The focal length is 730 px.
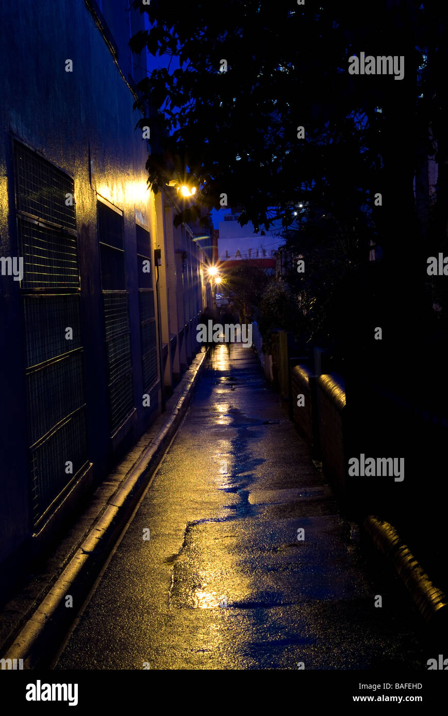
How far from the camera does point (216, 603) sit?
473 cm

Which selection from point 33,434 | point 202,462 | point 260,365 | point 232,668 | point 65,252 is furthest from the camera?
point 260,365

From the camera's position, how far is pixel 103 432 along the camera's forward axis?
820 cm

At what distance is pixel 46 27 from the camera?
5.88m

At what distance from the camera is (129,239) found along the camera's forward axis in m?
11.1

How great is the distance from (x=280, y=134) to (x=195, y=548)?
18.2 feet

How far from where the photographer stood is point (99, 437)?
795 centimetres

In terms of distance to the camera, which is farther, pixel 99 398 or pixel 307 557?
pixel 99 398

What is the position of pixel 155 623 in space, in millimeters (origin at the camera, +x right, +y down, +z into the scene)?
(-417, 1627, 4473)

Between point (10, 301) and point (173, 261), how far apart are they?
15.6 metres

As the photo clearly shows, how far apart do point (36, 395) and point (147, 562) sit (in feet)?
5.12

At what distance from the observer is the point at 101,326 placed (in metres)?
8.37

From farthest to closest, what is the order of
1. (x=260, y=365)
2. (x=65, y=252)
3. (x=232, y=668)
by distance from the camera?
(x=260, y=365) → (x=65, y=252) → (x=232, y=668)

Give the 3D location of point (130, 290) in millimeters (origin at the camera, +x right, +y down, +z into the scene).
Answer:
(-1409, -1018, 10953)

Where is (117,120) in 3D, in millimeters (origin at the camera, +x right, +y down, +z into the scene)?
(-1472, -3283, 10062)

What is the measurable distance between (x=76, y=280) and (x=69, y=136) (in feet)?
4.42

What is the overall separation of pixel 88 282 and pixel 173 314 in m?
12.3

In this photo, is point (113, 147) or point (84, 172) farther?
point (113, 147)

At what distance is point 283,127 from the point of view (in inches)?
332

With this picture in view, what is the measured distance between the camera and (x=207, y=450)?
1038 centimetres

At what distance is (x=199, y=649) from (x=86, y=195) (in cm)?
512

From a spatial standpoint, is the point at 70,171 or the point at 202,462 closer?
the point at 70,171

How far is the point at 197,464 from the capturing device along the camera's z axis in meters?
9.39
